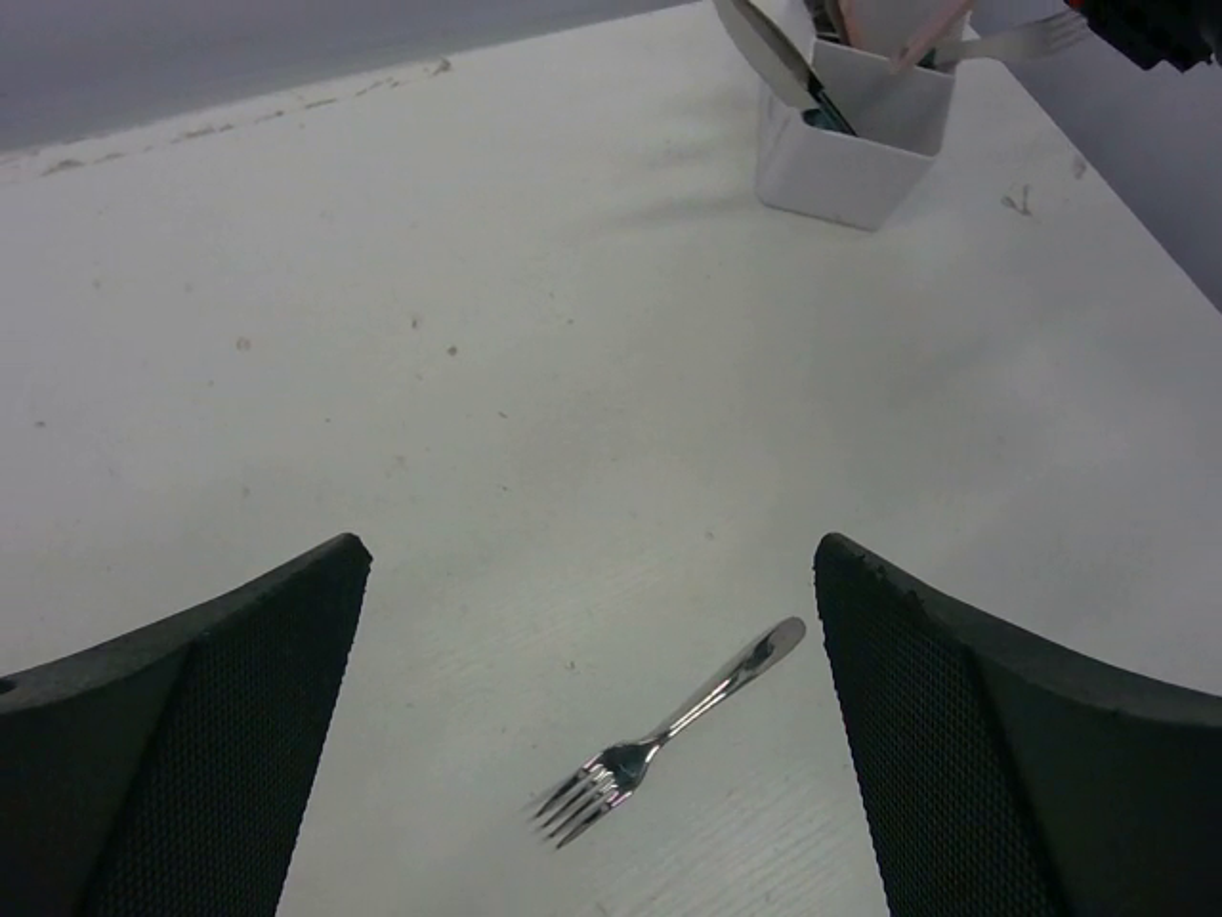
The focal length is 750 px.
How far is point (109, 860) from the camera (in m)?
0.078
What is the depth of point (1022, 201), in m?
0.558
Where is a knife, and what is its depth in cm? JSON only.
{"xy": [760, 42], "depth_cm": 38.1}
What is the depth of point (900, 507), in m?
0.433
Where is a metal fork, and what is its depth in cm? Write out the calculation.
Pixel: (608, 778)
Edge pixels: (541, 830), (805, 629)
Span in the image = √((805 - 541)² + (830 - 629)²) = 332 px
Physical span ≈ 16.5 cm
Depth = focal length · physical span / span in the image = 750 · 16.5 / 332 = 37.3 cm
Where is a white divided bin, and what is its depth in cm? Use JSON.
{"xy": [821, 172], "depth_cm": 46.9}
